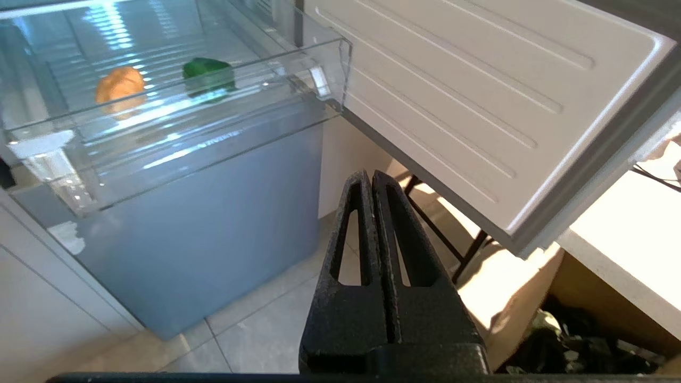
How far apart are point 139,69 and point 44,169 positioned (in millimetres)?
362

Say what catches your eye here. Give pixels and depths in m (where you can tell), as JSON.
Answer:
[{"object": "cardboard box", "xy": [537, 298]}, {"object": "tiled floor", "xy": [255, 340], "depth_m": 1.190}, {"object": "drawer", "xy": [176, 138]}]

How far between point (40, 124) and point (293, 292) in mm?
1050

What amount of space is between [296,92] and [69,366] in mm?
1119

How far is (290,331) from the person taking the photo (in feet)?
3.973

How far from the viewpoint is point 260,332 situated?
1.210 metres

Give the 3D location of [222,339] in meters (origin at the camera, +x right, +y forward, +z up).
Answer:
(-0.415, 1.192, -0.508)

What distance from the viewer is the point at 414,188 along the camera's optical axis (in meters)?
1.632

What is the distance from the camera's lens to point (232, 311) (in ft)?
4.130

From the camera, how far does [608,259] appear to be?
0.487 metres

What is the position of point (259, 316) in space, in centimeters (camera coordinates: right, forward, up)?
(-29.8, 124.4, -44.9)

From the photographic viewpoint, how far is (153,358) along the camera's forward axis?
3.760ft

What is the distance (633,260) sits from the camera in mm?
484

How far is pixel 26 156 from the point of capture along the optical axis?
38.1 centimetres
